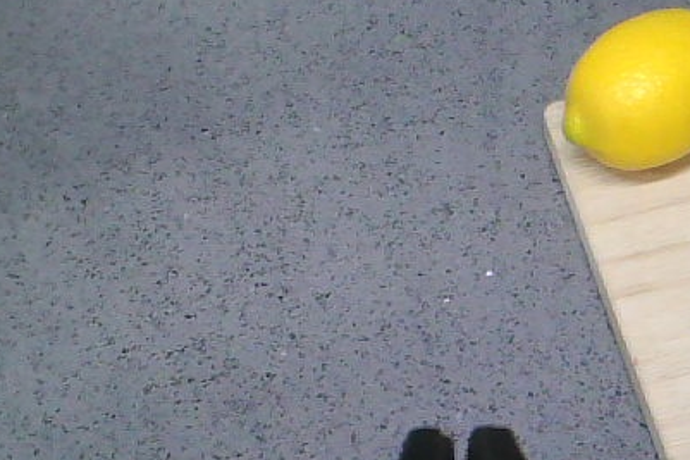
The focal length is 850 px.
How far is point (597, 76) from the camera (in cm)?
36.8
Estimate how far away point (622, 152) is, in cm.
37.3
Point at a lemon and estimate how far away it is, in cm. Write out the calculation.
Location: (656, 85)
Edges: (653, 11), (653, 166)
Size in the image = 166 - 11 = 155 px
True size ≈ 6.8 cm
Distance from the camera = focal length × true size / size in the image = 850 × 6.8 / 155 = 37.3 cm
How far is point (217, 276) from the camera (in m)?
0.422
